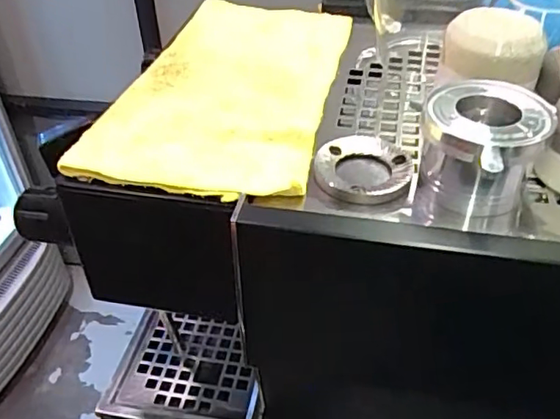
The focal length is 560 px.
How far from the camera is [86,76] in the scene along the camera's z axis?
4.958ft

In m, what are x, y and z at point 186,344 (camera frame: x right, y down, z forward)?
(-0.099, 0.144, 0.600)

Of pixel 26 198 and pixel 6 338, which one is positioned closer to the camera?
pixel 26 198

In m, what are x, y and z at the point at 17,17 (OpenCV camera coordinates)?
(-0.667, -0.489, 1.428)

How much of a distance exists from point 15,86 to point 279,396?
1353 millimetres

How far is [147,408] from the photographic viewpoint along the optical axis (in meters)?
0.54

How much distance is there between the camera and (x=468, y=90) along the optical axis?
34.0cm

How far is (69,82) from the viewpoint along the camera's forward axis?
1.52 m

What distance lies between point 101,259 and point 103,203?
0.07m

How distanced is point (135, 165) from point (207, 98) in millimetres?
94

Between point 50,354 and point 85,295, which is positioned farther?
point 85,295

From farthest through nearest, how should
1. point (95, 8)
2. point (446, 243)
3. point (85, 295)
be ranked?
point (85, 295) → point (95, 8) → point (446, 243)

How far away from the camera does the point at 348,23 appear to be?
0.55m

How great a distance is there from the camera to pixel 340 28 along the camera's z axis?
53.4 cm

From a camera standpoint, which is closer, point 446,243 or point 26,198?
point 446,243

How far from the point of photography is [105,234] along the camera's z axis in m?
0.61

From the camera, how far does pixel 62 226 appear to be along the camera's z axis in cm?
41.4

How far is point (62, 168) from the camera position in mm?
357

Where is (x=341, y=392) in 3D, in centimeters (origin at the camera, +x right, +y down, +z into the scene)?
(5.5, 16.5, 50.4)

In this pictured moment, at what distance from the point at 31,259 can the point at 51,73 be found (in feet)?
1.73

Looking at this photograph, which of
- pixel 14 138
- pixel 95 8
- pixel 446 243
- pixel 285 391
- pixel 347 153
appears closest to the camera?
pixel 446 243

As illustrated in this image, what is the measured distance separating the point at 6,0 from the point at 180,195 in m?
1.33

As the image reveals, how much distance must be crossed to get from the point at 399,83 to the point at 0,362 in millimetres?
1684
